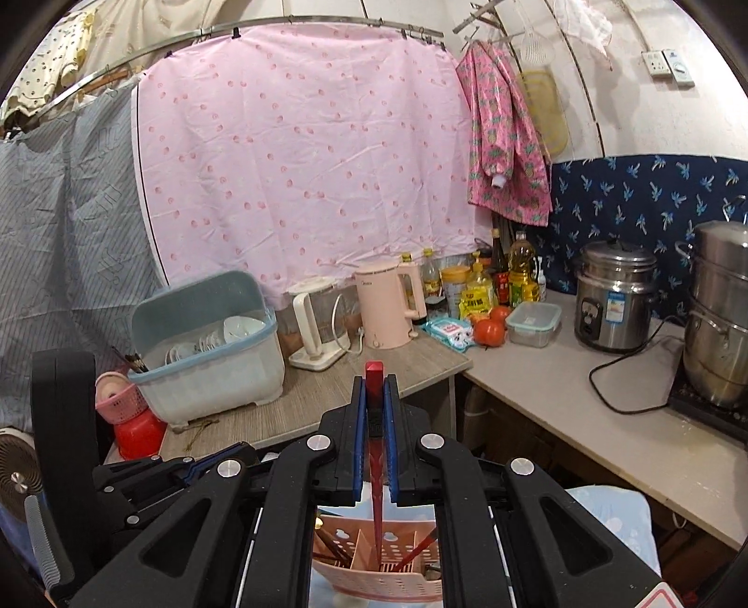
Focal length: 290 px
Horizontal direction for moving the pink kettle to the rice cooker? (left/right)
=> right
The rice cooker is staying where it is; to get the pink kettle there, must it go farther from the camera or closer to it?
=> closer
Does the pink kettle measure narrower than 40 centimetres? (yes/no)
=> yes
